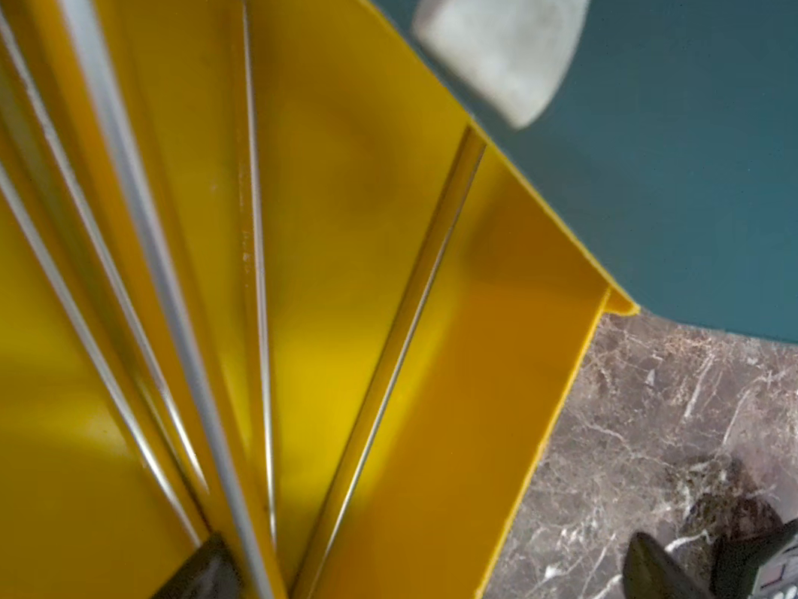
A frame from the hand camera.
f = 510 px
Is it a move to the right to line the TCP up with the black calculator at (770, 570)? Yes
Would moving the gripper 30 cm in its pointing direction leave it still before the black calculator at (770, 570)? No
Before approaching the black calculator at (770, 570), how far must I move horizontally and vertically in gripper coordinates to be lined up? 21.0 cm right and 20.6 cm down
